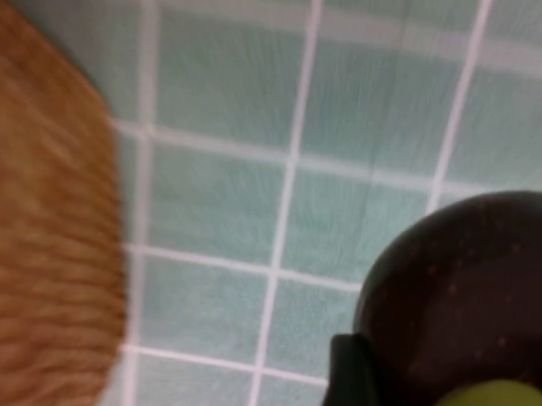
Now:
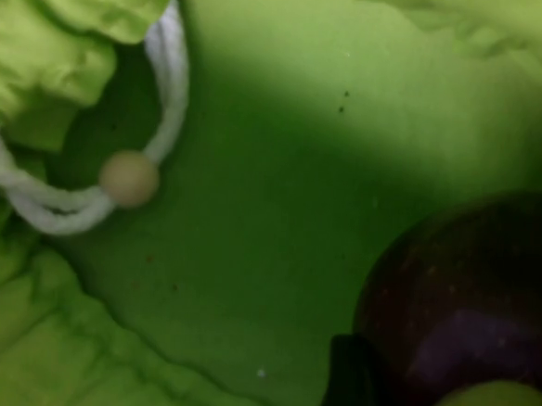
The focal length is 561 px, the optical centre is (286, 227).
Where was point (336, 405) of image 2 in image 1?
on the gripper
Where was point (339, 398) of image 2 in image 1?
on the gripper
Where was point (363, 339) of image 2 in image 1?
on the gripper
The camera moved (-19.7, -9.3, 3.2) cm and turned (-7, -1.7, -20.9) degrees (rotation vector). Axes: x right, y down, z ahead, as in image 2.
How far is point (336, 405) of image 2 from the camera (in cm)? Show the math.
Same point in image 1: it moves with the camera, so can't triangulate
Depth by eye ≈ 8.7 cm
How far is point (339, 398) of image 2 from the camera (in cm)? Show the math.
Same point in image 1: it moves with the camera, so can't triangulate
Depth by eye ≈ 8.9 cm
